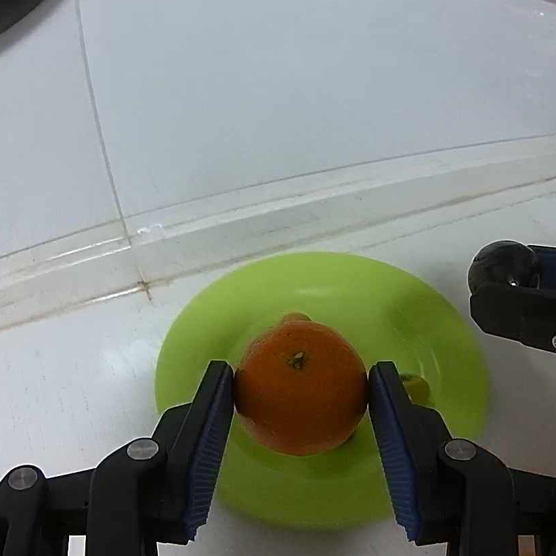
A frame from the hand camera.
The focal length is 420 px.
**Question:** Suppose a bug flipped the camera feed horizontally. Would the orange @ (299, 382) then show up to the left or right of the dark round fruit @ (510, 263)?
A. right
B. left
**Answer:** A

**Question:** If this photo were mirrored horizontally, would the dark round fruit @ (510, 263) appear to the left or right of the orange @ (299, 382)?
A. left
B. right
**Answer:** A

